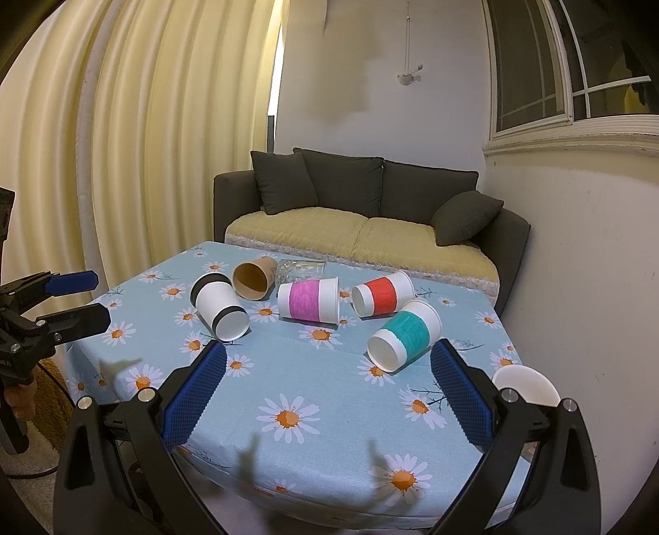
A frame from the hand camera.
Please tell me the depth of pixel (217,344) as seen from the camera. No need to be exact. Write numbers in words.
Ten centimetres
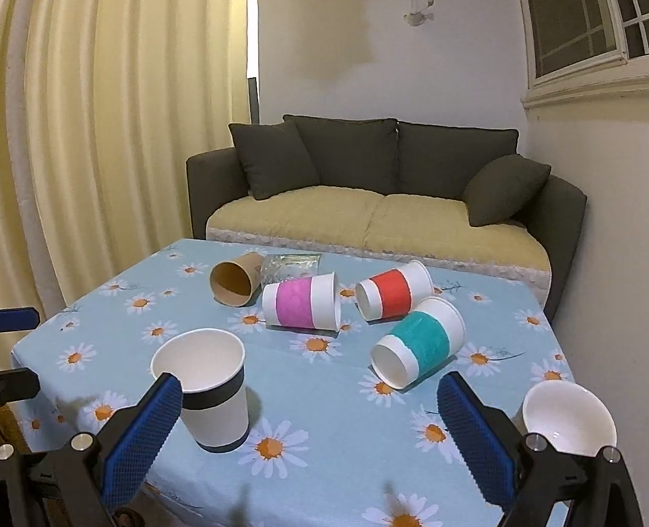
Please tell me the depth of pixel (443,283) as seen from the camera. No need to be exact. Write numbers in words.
Fifty-three centimetres
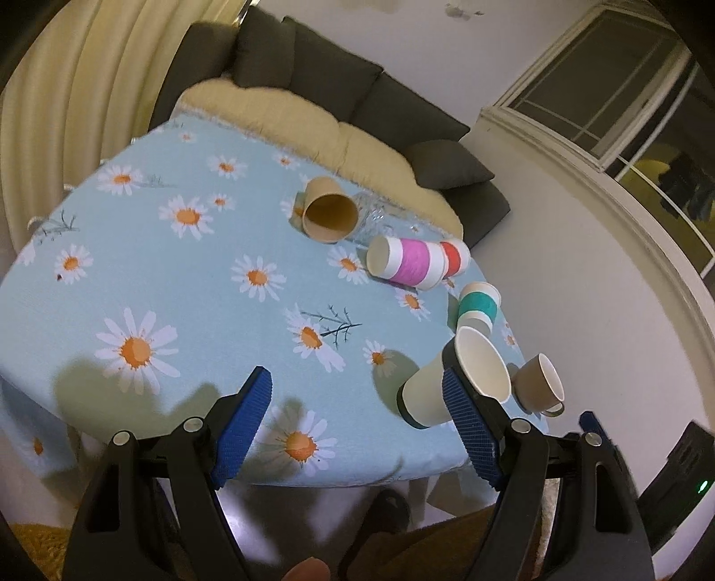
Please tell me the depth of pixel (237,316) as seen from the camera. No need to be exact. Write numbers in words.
Twenty-one centimetres
